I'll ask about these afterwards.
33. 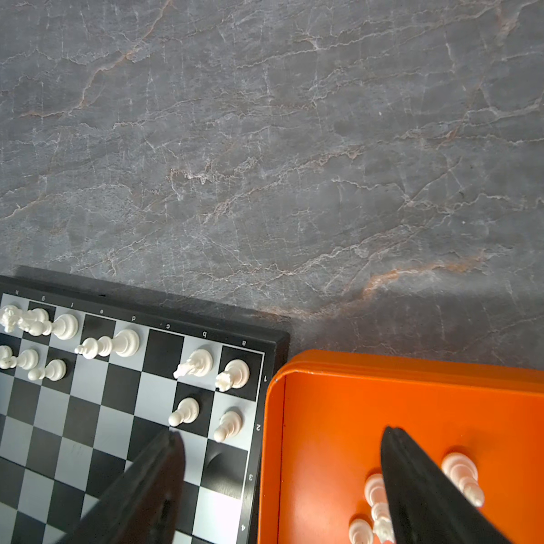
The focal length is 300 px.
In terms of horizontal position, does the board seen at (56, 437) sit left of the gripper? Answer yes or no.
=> yes
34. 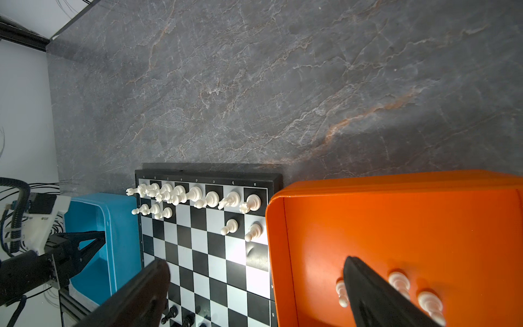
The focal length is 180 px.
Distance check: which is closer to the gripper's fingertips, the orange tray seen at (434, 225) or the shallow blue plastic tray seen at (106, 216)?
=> the orange tray
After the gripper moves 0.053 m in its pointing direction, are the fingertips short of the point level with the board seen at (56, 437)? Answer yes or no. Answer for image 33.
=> yes
